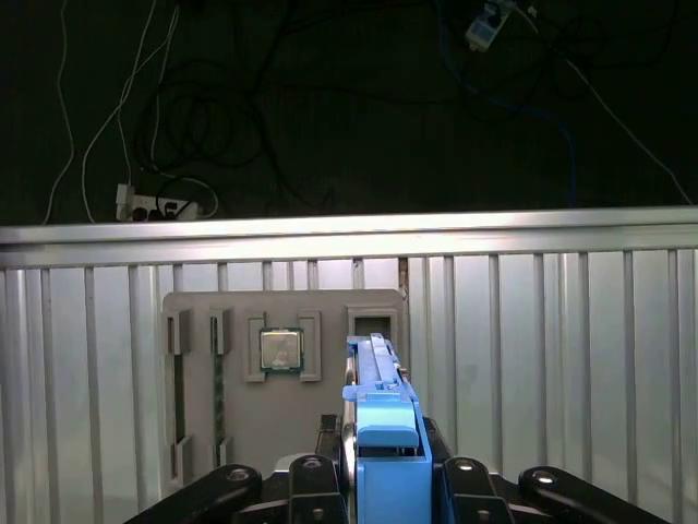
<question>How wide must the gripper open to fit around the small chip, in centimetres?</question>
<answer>3.5 cm</answer>
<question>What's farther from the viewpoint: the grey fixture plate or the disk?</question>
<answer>The grey fixture plate</answer>
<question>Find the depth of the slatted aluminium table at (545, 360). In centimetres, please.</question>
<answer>37.8 cm</answer>
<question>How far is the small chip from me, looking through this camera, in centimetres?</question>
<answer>35.8 cm</answer>
